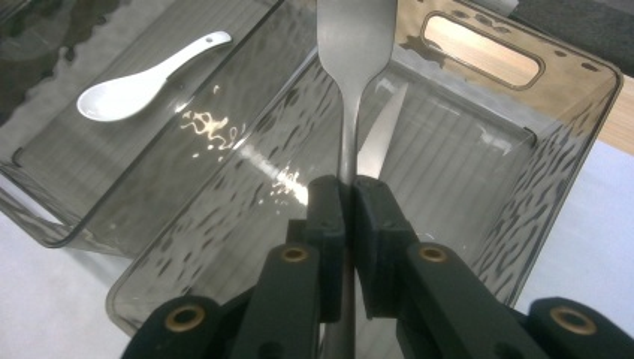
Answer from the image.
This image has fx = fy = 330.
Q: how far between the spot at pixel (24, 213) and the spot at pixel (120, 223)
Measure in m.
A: Roughly 0.047 meters.
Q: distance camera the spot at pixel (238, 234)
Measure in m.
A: It's 0.232 meters away.
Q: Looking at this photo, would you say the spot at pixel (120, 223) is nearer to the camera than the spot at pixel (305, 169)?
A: yes
